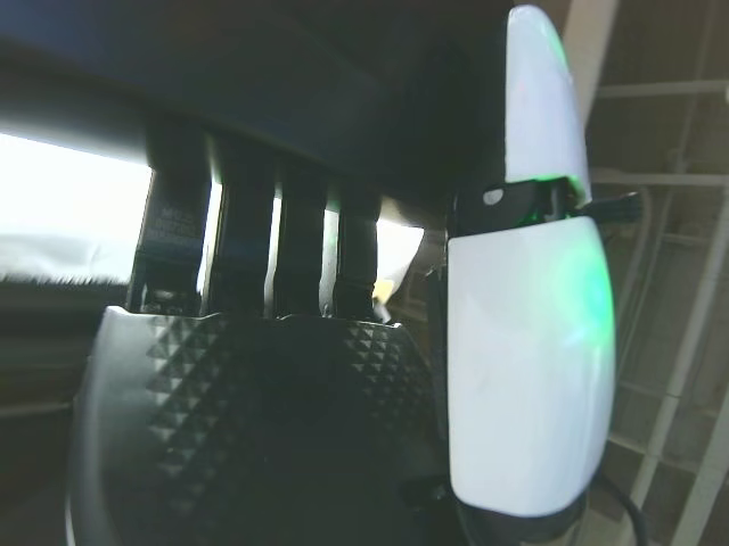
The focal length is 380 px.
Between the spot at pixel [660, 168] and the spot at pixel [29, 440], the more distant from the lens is the spot at pixel [660, 168].
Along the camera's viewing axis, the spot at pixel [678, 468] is 6.0 ft out.
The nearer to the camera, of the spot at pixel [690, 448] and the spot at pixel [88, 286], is the spot at pixel [88, 286].
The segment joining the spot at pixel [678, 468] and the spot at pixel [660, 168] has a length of 4.9 ft.
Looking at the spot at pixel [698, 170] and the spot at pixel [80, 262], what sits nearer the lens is the spot at pixel [80, 262].
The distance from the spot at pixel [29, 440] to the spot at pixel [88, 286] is 0.8 ft.
